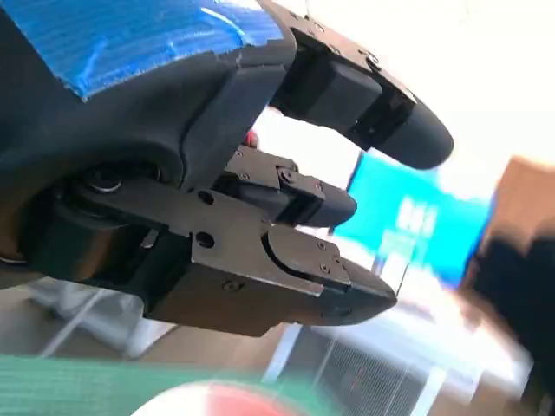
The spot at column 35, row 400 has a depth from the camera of 329 millimetres.
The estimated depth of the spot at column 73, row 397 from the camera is 352 millimetres.
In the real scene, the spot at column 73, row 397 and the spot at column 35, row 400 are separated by 34 millimetres, point to point.
